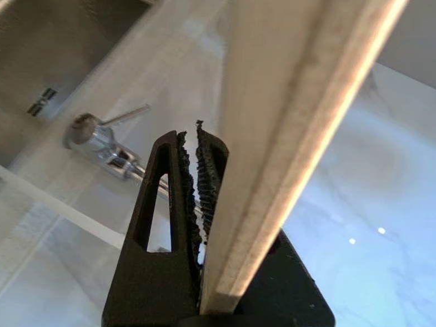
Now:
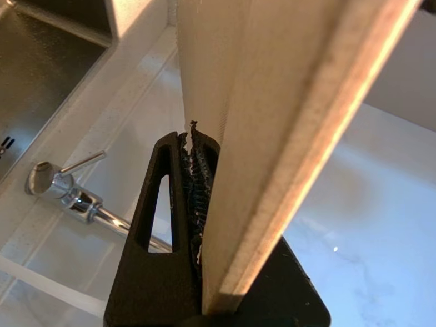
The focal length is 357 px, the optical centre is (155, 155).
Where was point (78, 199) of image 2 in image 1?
[116, 154]
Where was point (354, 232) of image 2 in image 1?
[395, 211]
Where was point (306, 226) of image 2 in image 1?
[346, 202]
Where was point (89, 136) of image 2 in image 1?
[127, 95]
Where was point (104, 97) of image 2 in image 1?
[144, 57]
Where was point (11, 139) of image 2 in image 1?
[52, 90]
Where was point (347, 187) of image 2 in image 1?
[391, 165]
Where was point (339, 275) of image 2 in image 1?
[376, 252]
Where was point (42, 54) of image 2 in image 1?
[85, 8]
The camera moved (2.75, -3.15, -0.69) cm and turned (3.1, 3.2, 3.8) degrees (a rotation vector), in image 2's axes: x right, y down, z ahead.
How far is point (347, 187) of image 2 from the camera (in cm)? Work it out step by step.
In image 1: (391, 165)
Lens distortion: too large to triangulate
Estimated depth: about 59.1 cm
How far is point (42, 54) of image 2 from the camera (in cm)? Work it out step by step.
In image 1: (85, 8)
Lens distortion: small
Without the rotation = (85, 8) rotated by (-3.1, -3.2, -3.8) degrees = (57, 34)
Disparity in y = 34 - 54 = -20 px
Pixels from centre = 34 - 155 = -121 px
Depth = (focal length * move down - pixels from centre * move ahead) / disparity = (357 * (-3.15) - (-121) * (-0.69)) / (-20) = (-1124.55 - 83.49) / (-20) = -1208.04 / (-20) = 60.4 cm
